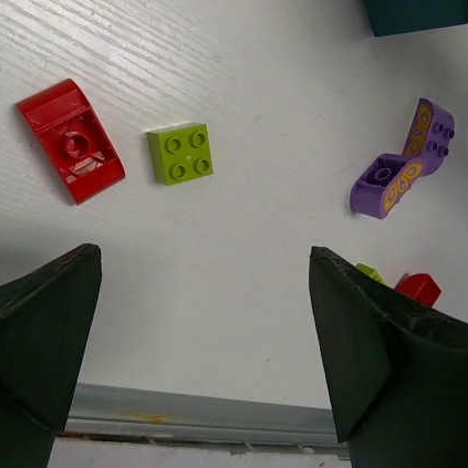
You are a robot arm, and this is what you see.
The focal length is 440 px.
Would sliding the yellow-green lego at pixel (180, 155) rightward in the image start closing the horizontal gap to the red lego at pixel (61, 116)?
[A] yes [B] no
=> [B] no
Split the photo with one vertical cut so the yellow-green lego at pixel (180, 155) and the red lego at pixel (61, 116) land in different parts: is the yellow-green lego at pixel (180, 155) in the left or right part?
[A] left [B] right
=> [B] right
